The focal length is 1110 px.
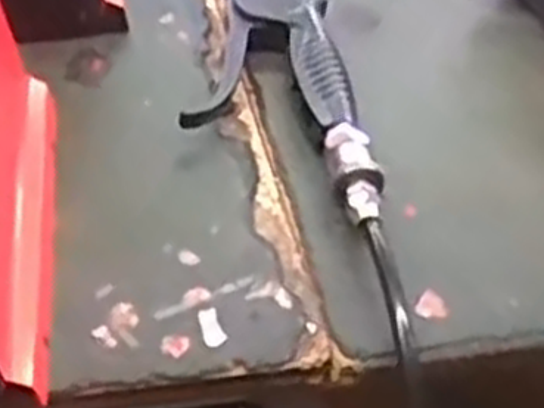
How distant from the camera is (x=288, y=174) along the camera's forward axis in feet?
1.667

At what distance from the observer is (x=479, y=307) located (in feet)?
1.525

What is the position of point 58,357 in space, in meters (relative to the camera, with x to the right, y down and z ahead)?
(-0.083, 0.059, 0.430)

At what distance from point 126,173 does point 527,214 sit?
0.600ft

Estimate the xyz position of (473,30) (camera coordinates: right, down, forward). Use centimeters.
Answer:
(10.7, -9.2, 59.1)

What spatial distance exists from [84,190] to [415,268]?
147 millimetres

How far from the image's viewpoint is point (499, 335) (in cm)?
45.7

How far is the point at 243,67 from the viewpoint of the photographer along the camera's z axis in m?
0.555

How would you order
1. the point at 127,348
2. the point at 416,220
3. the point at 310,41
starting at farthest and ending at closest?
1. the point at 310,41
2. the point at 416,220
3. the point at 127,348

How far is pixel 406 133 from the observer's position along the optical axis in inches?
20.71

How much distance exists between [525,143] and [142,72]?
0.189 m

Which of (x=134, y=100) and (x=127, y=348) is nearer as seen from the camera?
(x=127, y=348)

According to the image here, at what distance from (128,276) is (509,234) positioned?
0.171 m

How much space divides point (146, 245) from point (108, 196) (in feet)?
0.106

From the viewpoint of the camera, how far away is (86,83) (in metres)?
0.534

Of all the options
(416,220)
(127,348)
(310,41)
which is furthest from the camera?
(310,41)

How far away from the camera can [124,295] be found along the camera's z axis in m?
0.451

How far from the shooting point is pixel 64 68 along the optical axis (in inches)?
21.29

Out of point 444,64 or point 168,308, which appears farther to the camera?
point 444,64

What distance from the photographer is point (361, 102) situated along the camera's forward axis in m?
0.525

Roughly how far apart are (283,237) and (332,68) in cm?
9.8

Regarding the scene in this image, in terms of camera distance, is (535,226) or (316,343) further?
(535,226)

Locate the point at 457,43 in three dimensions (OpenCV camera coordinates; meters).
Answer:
(0.097, -0.084, 0.585)
